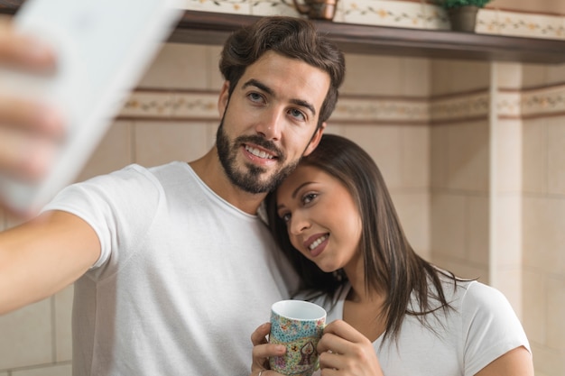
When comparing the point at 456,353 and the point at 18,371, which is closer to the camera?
the point at 456,353

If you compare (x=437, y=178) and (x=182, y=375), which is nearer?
(x=182, y=375)

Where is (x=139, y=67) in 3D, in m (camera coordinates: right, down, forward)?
(-0.09, -0.07, 0.32)

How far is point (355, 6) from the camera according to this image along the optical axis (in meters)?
1.55

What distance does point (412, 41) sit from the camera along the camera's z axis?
4.99ft

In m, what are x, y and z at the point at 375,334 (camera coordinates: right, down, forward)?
(0.20, 0.32, 1.15)

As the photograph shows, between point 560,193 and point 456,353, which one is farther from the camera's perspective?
point 560,193

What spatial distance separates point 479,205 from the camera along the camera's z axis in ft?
6.41

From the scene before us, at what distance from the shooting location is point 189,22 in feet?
4.26

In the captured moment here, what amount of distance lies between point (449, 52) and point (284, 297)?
2.96ft

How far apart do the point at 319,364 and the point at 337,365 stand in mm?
66

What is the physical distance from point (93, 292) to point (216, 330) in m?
0.26

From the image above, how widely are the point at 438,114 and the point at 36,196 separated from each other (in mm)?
1987

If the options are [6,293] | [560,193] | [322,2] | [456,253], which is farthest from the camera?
[456,253]

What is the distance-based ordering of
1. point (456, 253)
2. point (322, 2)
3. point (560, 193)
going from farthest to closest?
point (456, 253) > point (560, 193) > point (322, 2)

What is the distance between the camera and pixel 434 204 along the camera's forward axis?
2.16 m

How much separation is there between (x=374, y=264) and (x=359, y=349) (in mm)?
299

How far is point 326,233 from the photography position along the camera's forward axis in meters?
1.21

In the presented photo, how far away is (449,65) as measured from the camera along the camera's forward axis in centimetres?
206

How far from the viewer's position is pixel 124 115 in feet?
5.43

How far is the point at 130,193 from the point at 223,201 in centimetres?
24

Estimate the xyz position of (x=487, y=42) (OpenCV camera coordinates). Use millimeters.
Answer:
(613, -434, 1585)

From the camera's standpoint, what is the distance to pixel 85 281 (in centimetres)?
106
